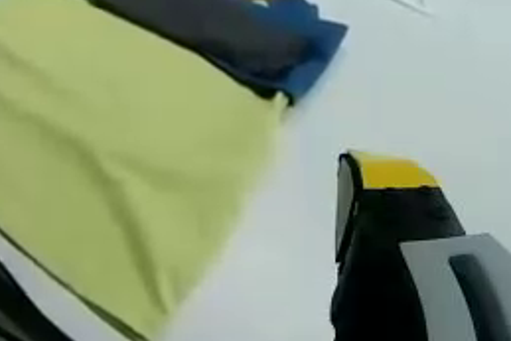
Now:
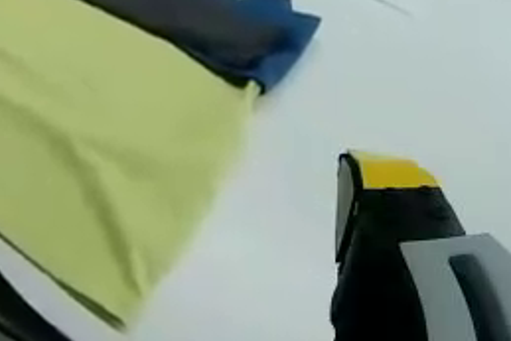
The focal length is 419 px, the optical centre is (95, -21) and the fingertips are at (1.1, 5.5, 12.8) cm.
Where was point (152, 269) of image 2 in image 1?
[179, 285]
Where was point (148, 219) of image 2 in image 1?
[174, 234]
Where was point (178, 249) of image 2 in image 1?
[205, 265]
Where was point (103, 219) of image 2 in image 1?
[129, 236]
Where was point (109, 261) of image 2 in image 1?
[135, 278]
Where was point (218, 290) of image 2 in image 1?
[244, 306]
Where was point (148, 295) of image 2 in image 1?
[174, 313]
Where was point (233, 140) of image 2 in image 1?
[261, 153]
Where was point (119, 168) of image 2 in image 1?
[145, 183]
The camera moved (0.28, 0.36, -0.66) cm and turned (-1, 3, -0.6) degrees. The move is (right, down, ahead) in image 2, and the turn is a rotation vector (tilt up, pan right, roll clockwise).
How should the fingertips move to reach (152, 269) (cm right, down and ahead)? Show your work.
Same point in image 1: (179, 285)
Lens distortion: too large to triangulate
Estimated depth ≈ 22.6 cm
Right of the camera ≈ 3.8 cm
Down from the camera ≈ 19.2 cm
Offset = (right, down, depth) - fingertips = (3.8, 19.2, 22.6) - (1.1, 5.5, 12.8) = (2.7, 13.7, 9.8) cm
Would the fingertips close on that exact spot? no
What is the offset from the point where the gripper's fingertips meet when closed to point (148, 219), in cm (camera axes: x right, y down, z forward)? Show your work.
Same point in image 1: (174, 234)
Lens distortion: too large to triangulate
Estimated depth ≈ 25.8 cm
Right of the camera ≈ 3.8 cm
Down from the camera ≈ 17.0 cm
Offset = (right, down, depth) - fingertips = (3.8, 17.0, 25.8) - (1.1, 5.5, 12.8) = (2.7, 11.5, 13.0) cm
Would the fingertips close on that exact spot? no
